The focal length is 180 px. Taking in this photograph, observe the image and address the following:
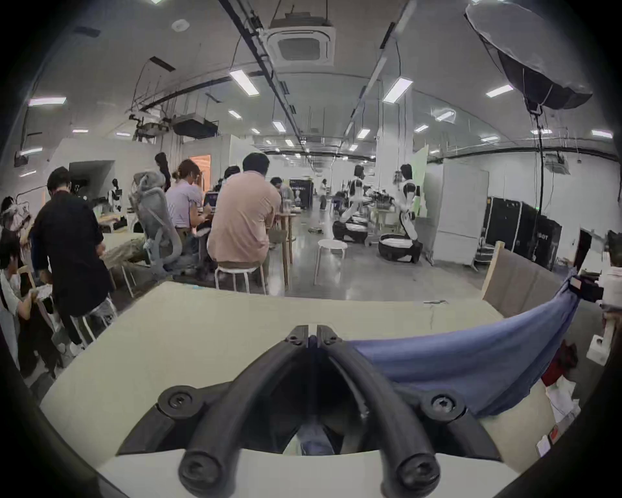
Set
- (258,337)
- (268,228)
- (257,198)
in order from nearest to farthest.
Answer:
1. (258,337)
2. (257,198)
3. (268,228)

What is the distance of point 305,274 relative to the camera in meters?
2.251

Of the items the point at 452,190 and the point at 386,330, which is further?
the point at 452,190

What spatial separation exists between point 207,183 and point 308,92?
15.846 feet

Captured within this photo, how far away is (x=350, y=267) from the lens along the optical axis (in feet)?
8.298

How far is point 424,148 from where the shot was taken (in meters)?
2.701

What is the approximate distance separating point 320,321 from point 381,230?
3321mm

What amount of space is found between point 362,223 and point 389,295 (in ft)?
7.073

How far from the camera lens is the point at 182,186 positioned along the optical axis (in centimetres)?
121.6

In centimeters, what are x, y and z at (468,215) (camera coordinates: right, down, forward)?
(265.0, -57.7, 233.8)

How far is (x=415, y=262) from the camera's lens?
266.8cm

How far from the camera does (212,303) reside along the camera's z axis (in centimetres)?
73.1

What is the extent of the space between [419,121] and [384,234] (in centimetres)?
530.8

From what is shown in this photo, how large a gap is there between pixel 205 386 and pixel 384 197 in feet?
9.069

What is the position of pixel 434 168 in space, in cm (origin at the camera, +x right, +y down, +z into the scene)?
(221.5, -146.8, 265.1)

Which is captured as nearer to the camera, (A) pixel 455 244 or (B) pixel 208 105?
(A) pixel 455 244

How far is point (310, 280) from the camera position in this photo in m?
2.095

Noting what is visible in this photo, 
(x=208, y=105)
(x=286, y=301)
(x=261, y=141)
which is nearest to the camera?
(x=286, y=301)

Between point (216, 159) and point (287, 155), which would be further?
point (287, 155)

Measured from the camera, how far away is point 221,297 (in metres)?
0.794

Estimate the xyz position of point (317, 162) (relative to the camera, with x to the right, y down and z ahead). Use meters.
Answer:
(0.263, -3.586, 7.066)

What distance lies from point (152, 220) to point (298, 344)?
1.454m

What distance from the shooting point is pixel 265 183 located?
1167 mm
